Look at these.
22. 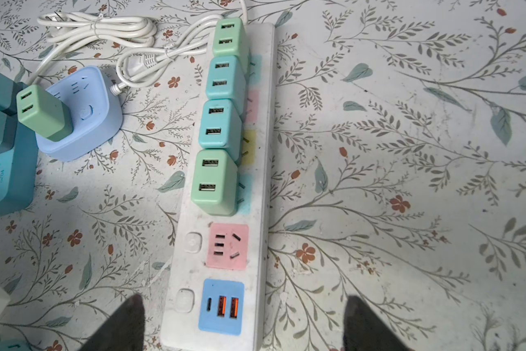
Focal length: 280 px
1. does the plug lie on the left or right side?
left
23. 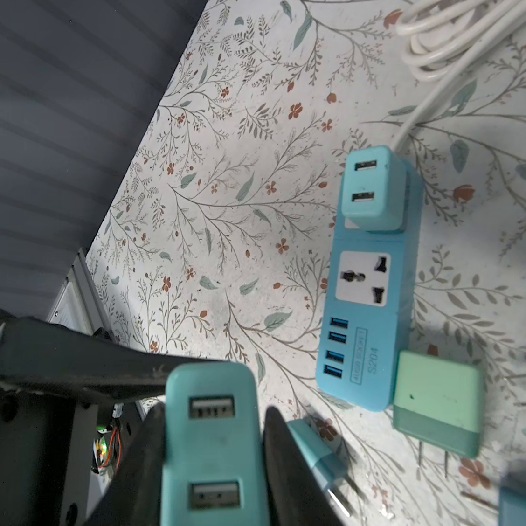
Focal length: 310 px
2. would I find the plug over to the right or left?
right
